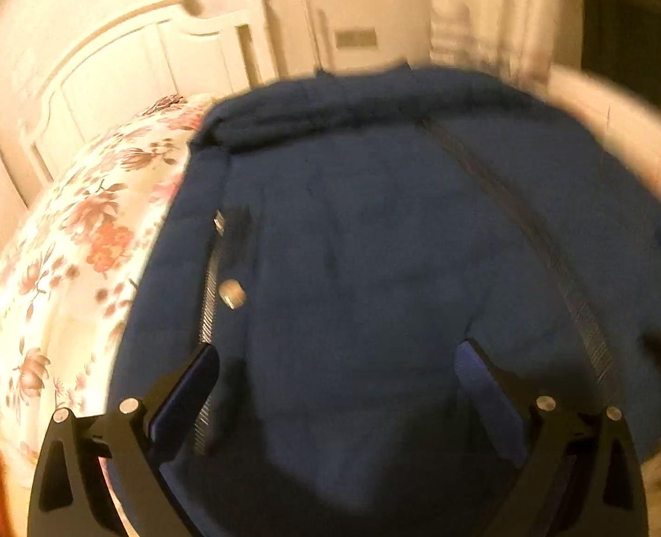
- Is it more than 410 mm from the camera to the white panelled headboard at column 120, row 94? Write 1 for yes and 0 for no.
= 1
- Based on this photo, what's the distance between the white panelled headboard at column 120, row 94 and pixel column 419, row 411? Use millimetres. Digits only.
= 1528
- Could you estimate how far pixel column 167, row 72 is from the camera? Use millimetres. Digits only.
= 865
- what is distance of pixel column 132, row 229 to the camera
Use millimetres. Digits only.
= 242
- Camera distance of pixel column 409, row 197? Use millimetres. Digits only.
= 177
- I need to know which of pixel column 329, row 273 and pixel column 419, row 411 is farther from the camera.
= pixel column 329, row 273
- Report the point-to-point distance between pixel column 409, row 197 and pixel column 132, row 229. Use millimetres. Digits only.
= 263
